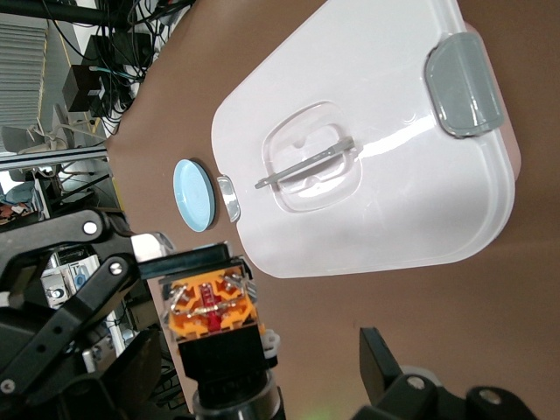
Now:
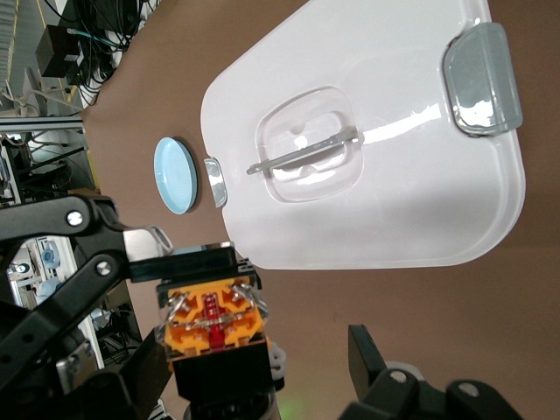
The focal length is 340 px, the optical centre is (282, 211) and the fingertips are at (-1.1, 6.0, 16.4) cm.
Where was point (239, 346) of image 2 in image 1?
[233, 328]
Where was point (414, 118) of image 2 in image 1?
[404, 125]
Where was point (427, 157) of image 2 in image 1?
[419, 160]
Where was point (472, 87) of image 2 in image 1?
[453, 93]
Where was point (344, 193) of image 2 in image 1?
[346, 200]
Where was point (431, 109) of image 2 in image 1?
[419, 116]
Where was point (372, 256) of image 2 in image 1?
[377, 259]
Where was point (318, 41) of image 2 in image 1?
[312, 61]
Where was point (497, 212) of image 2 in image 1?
[488, 208]
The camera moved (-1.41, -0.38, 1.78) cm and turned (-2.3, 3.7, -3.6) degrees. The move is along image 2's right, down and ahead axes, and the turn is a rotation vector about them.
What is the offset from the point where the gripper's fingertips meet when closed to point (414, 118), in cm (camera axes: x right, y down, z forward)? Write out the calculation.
Match in image 1: (404, 125)
Lens distortion: small
Corrected for the turn = (404, 125) rotated by (2.3, -3.7, 3.6) degrees = (386, 119)
Parallax in x = 386 - 414 = -28 px
Pixels from centre = 386 - 282 = 104 px
Depth = (focal length × move right - pixels from centre × move ahead) / parallax = (340 × (-1.41) - 104 × 1.78) / (-28) = (-479.4 - 185.12) / (-28) = -664.52 / (-28) = 23.7 cm
Right of the camera = (x - centre x) × depth / focal length = (414 - 282) × 23.7 / 340 = 9.2 cm
Down from the camera = (y - centre y) × depth / focal length = (118 - 211) × 23.7 / 340 = -6.5 cm
Offset = (right, down, depth) - fingertips = (9.2, -6.5, 23.7) - (-1.1, 6.0, 16.4) = (10.3, -12.5, 7.3) cm
Would the fingertips close on that exact spot? no
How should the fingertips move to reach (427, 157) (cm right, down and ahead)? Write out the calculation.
Match in image 1: (419, 160)
Lens distortion: small
Corrected for the turn = (419, 160) rotated by (2.3, -3.7, 3.6) degrees = (398, 155)
Parallax in x = 398 - 427 = -29 px
Pixels from centre = 398 - 282 = 116 px
Depth = (focal length × move right - pixels from centre × move ahead) / parallax = (340 × (-1.41) - 116 × 1.78) / (-29) = (-479.4 - 206.48) / (-29) = -685.88 / (-29) = 23.7 cm
Right of the camera = (x - centre x) × depth / focal length = (427 - 282) × 23.7 / 340 = 10.1 cm
Down from the camera = (y - centre y) × depth / focal length = (157 - 211) × 23.7 / 340 = -3.8 cm
Offset = (right, down, depth) - fingertips = (10.1, -3.8, 23.7) - (-1.1, 6.0, 16.4) = (11.2, -9.8, 7.3) cm
Would the fingertips close on that exact spot? no
